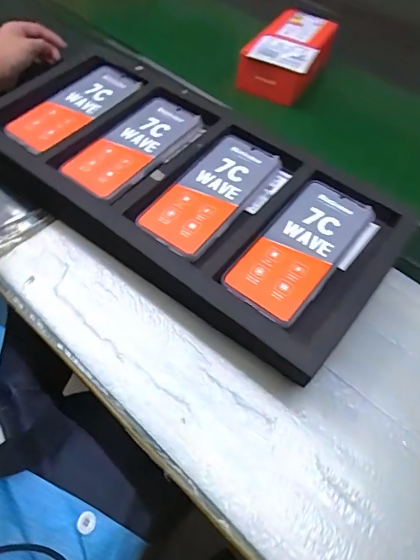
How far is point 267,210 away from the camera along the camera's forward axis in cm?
45.3

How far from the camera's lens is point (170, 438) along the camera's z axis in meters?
0.374

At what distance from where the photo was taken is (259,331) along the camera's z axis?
35.8cm

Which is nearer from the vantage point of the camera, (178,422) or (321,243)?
(178,422)

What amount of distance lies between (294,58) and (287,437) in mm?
517

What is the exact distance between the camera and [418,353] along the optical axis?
41.3cm

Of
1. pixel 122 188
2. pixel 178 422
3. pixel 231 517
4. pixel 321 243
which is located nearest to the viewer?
pixel 231 517

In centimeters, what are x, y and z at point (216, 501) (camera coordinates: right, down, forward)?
(0.6, 18.0, 34.9)

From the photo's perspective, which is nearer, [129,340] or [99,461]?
[129,340]

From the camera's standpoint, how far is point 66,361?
41.6 centimetres

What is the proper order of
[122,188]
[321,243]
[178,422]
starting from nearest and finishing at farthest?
[178,422] → [321,243] → [122,188]

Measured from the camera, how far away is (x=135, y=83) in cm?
55.6

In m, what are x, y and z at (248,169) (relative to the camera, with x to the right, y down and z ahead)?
(0.041, -0.120, 0.467)

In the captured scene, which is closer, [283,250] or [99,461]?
[283,250]

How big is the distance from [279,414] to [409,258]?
233mm

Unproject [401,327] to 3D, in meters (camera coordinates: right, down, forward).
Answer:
(0.191, 0.048, 0.427)

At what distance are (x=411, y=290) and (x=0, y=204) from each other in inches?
18.95

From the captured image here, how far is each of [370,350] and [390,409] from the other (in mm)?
58

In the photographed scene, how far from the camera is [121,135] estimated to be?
0.502 m

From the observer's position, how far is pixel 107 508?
1.462 feet

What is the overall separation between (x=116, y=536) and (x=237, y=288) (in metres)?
0.292

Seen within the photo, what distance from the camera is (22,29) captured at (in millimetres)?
622

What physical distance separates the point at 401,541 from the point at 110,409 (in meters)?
0.262
